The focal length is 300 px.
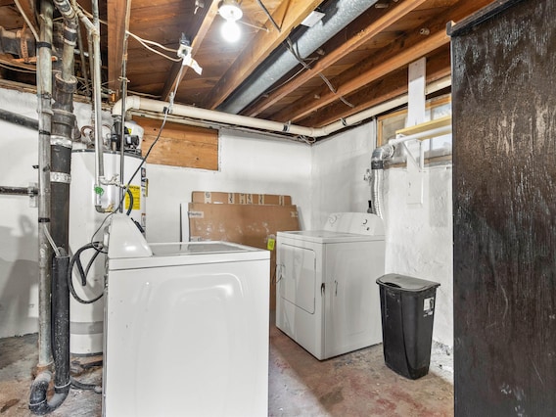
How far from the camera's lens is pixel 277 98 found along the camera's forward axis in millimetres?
2727

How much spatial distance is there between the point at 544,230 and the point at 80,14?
211 centimetres

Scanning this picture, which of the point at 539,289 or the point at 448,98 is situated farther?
the point at 448,98

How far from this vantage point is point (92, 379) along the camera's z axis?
2062 millimetres

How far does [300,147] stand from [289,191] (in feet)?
2.08

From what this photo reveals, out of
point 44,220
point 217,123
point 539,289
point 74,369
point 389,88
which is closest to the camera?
point 539,289

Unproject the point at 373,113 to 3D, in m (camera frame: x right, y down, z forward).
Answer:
(0.92, -0.91, 2.81)

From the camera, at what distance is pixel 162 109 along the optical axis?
2.70 meters

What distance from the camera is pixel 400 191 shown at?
111 inches

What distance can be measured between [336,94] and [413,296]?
1804 mm

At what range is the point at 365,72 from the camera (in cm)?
229

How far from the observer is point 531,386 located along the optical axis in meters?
0.60

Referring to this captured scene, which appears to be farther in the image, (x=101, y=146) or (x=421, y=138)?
(x=421, y=138)

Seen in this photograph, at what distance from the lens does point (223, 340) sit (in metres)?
1.39

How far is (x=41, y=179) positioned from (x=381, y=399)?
249cm

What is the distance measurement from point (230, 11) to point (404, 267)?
2464mm

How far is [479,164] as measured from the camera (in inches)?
27.4

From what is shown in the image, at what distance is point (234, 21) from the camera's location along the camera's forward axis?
142cm

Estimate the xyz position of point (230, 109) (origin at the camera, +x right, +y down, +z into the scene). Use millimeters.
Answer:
(-474, -1005, 3024)

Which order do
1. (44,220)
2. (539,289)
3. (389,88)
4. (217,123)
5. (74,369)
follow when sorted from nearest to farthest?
1. (539,289)
2. (44,220)
3. (74,369)
4. (389,88)
5. (217,123)

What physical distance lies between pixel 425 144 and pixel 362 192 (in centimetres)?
88

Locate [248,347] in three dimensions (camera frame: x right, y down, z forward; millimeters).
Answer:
(-141, 670, 1443)

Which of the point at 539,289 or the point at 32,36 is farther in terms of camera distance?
the point at 32,36
